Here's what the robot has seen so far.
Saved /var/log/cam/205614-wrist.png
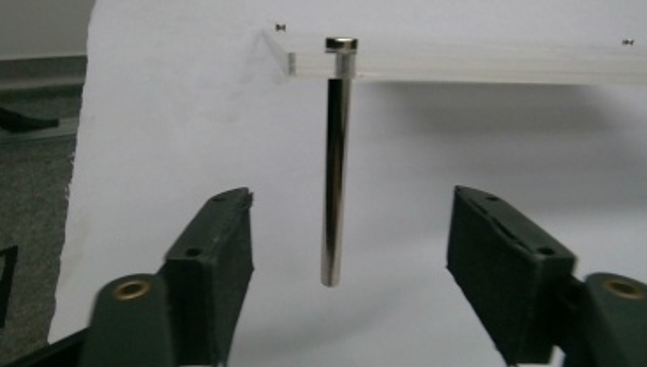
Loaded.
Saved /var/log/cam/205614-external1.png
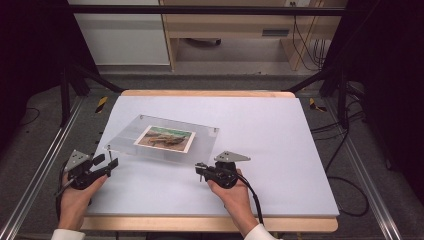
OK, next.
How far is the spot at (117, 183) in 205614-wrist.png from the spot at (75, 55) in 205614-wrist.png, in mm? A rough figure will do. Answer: roughly 1279 mm
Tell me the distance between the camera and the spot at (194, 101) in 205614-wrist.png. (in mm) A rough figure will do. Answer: roughly 233 mm
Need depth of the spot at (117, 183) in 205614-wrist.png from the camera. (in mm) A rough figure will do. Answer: roughly 179 mm
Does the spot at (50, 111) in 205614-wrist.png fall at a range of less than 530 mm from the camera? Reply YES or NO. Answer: NO
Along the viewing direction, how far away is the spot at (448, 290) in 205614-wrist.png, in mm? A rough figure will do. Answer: roughly 157 mm
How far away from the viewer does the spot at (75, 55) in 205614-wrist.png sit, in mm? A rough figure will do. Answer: roughly 1182 mm
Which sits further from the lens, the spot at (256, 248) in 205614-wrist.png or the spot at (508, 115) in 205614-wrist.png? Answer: the spot at (508, 115) in 205614-wrist.png
